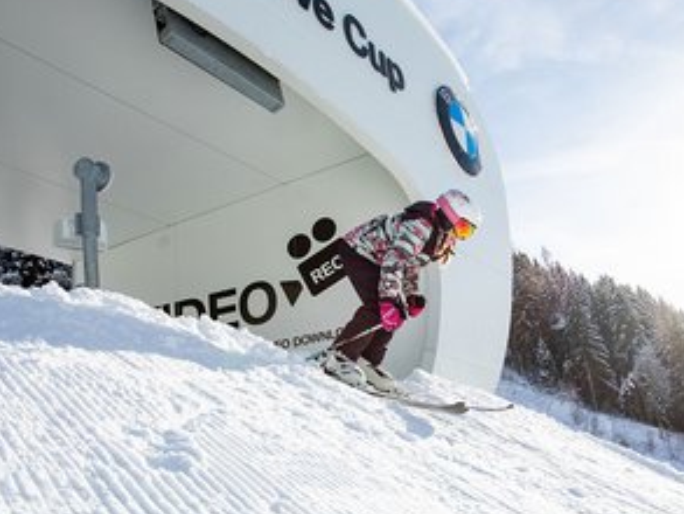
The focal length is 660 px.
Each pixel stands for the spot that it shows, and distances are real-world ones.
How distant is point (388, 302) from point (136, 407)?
9.45 feet

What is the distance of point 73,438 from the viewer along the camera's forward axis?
208cm

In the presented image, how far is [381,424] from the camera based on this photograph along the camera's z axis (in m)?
3.57

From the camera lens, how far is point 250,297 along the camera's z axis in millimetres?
8601

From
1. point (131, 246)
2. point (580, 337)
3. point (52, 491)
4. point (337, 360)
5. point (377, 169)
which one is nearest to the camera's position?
point (52, 491)

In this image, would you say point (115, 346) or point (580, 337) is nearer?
point (115, 346)

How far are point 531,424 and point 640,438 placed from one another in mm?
30084

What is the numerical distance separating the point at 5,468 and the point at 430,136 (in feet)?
21.9

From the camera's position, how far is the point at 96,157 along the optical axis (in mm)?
8472

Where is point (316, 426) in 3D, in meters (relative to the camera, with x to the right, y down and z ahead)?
(-0.12, 0.81, 3.09)

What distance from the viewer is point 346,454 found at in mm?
2804

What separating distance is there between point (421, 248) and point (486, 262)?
3046mm

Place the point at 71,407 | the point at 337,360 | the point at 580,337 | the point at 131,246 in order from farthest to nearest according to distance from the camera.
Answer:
1. the point at 580,337
2. the point at 131,246
3. the point at 337,360
4. the point at 71,407

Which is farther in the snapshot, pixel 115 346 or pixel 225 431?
pixel 115 346

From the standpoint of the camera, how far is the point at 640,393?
116 ft

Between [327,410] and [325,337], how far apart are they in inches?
174

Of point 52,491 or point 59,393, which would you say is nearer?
point 52,491

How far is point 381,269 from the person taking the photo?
5.29 m

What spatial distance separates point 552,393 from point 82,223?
33.4m

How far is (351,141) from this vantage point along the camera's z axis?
25.8ft

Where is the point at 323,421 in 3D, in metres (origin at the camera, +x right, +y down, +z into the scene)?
(-0.09, 0.82, 3.21)

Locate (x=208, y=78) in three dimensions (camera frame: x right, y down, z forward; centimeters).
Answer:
(-138, -185, 726)

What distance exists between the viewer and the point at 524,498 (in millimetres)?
3014
